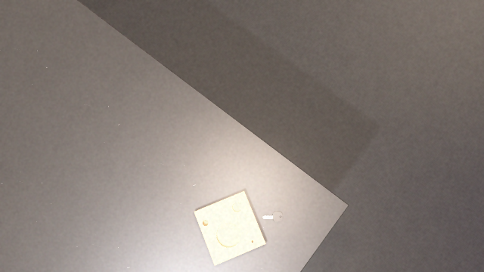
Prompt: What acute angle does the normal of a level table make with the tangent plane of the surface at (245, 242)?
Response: 90°.

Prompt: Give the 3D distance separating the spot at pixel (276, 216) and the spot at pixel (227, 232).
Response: 10 centimeters.

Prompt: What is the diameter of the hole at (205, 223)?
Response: 1 centimeter.

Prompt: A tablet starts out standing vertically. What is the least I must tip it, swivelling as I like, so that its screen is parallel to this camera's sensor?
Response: 79°.

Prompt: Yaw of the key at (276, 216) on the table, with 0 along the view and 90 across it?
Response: 88°.

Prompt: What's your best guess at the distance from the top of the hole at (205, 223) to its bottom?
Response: 1 centimeter.

